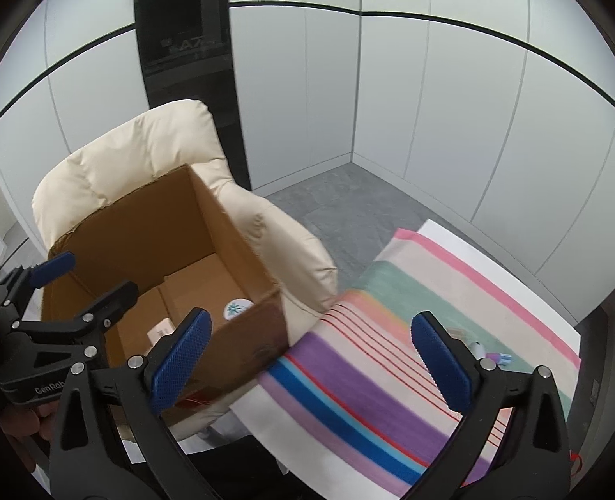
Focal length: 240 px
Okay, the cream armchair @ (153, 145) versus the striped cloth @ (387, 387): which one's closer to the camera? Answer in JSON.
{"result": "striped cloth"}
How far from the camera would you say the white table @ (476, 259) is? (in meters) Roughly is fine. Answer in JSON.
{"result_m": 0.42}
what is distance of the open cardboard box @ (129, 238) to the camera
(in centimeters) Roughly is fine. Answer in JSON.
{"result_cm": 33}
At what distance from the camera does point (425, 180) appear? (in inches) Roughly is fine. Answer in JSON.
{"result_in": 46}
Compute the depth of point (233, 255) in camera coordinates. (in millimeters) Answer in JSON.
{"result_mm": 333}
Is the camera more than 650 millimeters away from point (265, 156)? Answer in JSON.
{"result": true}
